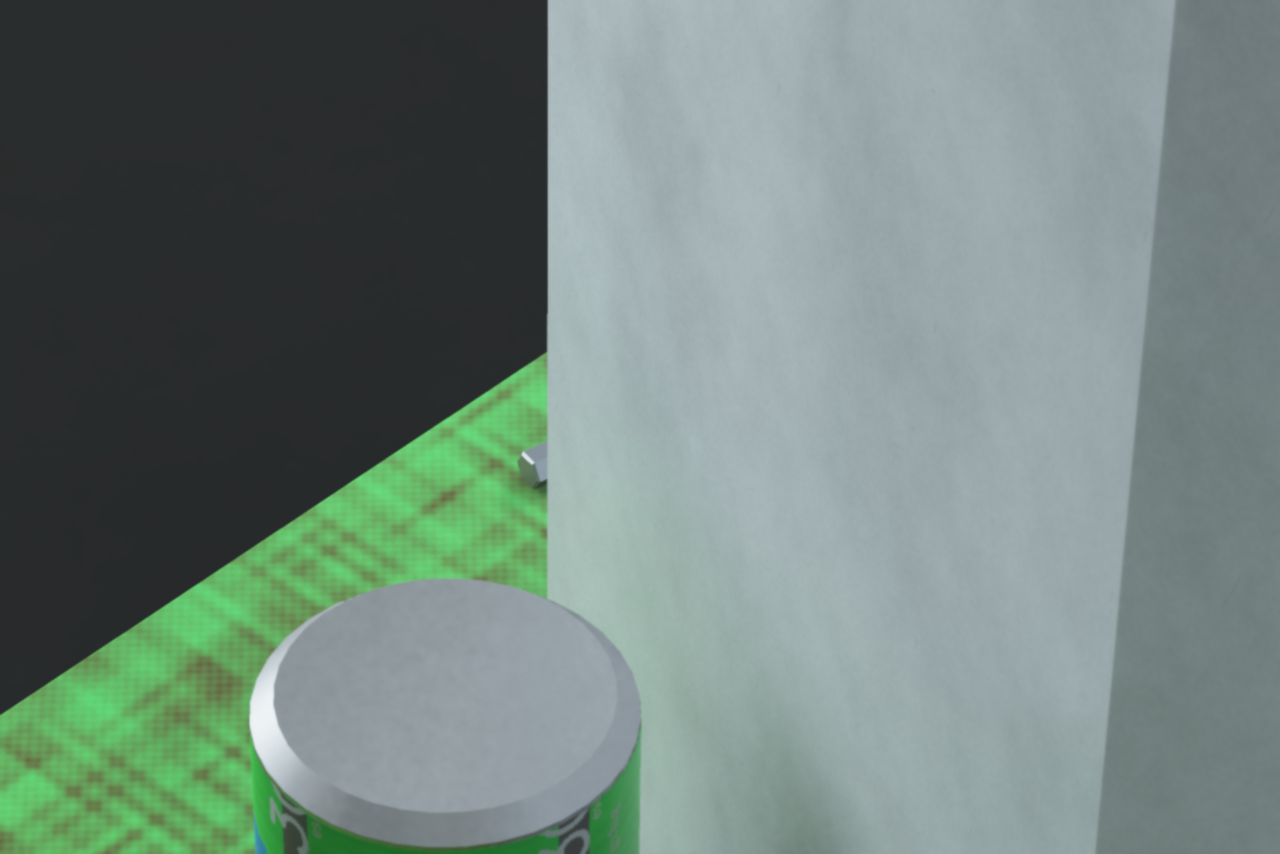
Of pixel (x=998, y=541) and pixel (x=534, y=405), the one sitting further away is pixel (x=534, y=405).
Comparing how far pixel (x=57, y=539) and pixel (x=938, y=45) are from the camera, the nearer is pixel (x=938, y=45).
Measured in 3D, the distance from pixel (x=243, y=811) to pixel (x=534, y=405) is 5 inches.
